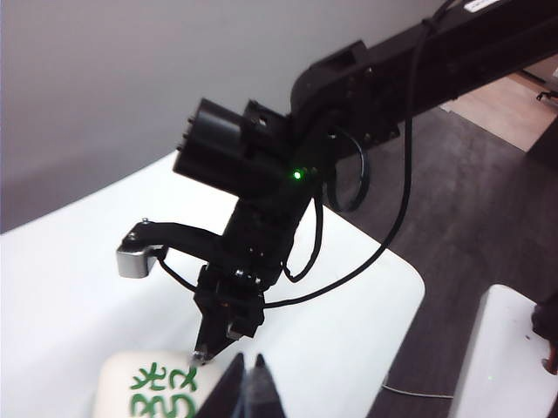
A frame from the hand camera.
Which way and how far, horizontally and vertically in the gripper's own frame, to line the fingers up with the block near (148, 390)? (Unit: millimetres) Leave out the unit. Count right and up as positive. -123, -254
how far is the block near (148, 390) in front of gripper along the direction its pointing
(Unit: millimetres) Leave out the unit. 182
